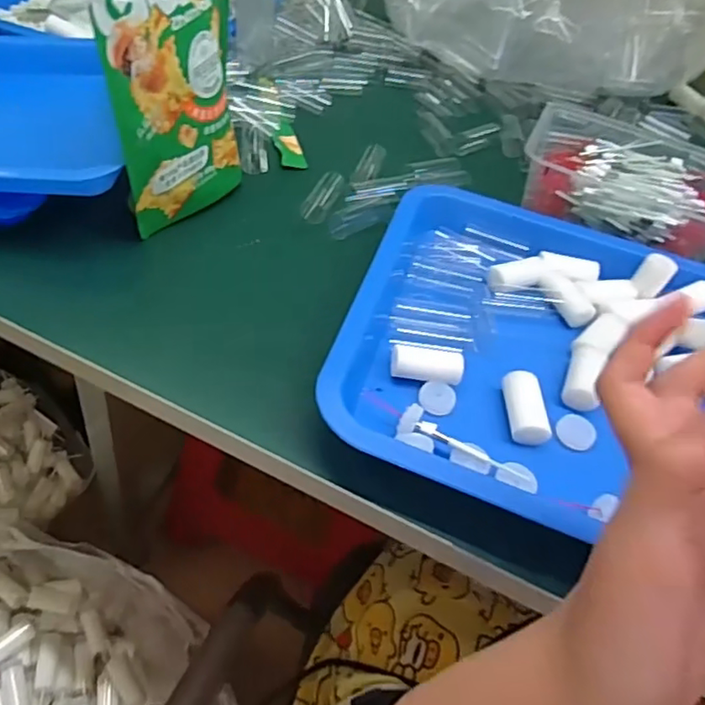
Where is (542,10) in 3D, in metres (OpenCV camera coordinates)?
(0.174, -0.327, 0.577)

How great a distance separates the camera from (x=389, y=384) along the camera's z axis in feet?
1.231

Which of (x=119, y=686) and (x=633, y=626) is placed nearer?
(x=633, y=626)

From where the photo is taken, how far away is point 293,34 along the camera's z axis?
62.8 centimetres

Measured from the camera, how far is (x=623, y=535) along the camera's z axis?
0.636 feet

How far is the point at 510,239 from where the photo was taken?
47.2cm

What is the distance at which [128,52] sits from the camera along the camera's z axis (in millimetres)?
325

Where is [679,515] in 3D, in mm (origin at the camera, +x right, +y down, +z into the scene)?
(89, 44, 188)

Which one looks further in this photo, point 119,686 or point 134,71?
point 119,686

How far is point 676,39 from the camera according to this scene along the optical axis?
2.081ft

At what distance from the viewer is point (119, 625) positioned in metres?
0.612

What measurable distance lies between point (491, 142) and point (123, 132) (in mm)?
378

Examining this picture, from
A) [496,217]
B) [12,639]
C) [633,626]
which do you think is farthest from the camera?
[12,639]

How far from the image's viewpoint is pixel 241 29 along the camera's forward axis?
1.999 feet

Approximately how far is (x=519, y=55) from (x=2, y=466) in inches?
29.82

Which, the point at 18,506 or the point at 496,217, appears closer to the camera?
the point at 496,217

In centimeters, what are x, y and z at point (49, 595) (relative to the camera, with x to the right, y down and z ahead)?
(-31.2, 24.4, 58.9)

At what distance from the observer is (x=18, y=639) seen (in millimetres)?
561

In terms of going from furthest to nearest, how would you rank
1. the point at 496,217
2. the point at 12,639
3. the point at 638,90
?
1. the point at 638,90
2. the point at 12,639
3. the point at 496,217

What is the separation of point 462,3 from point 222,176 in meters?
0.338

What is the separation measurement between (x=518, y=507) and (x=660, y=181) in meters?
0.344

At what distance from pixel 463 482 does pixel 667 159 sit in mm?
372

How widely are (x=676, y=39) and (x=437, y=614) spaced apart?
60.0 cm
